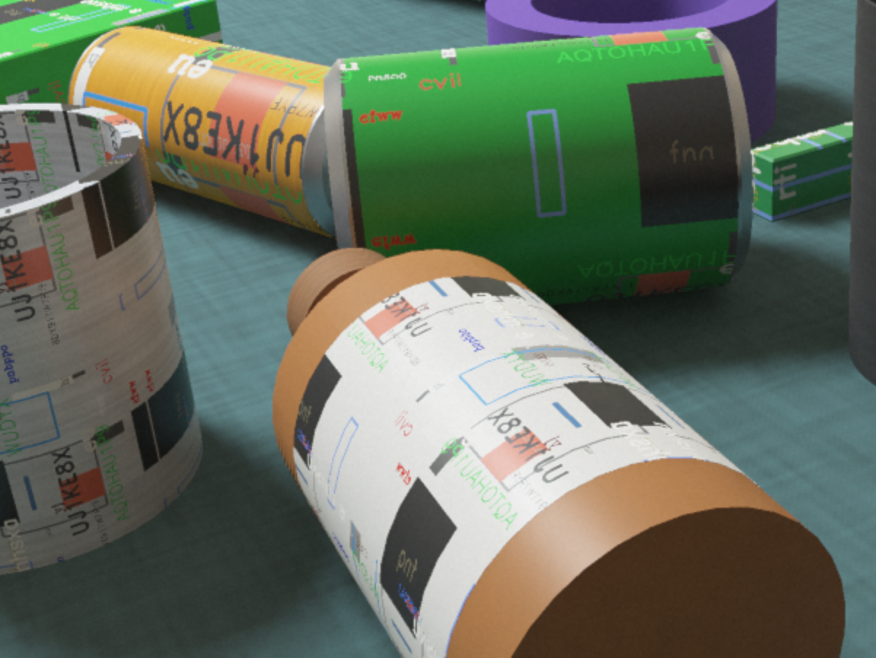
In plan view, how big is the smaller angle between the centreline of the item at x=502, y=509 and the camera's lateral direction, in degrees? 68
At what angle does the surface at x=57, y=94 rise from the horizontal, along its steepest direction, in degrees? 90
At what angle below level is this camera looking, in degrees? 27
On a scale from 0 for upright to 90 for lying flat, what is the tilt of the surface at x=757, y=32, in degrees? 0
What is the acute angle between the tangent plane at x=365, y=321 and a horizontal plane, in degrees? 29
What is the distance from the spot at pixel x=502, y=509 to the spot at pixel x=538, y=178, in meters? 0.159
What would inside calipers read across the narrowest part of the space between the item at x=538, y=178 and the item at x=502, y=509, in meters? 0.019
